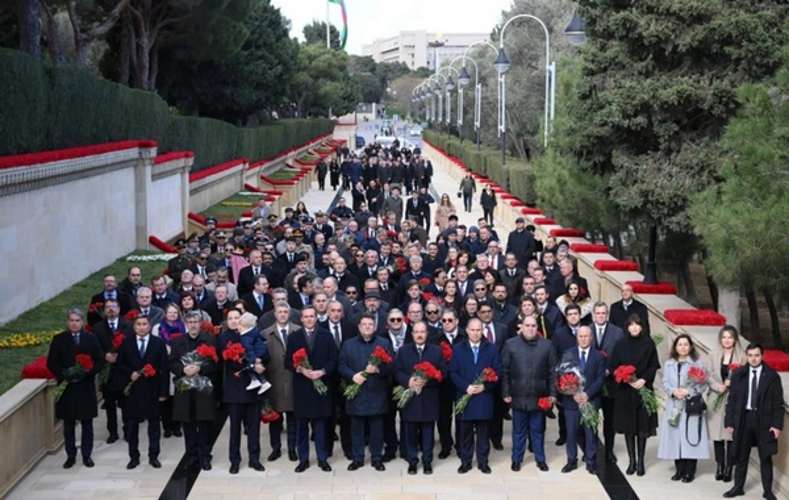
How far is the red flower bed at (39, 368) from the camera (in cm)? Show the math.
Endpoints: (21, 376), (54, 376)
Actual size ~ 33.0 cm
Size in the image = 54 - 21 = 33 px
Focal length ~ 1250 px
Distance from the camera = focal length * actual size / size in the image = 1250 * 33.0 / 33 = 1250.0 cm
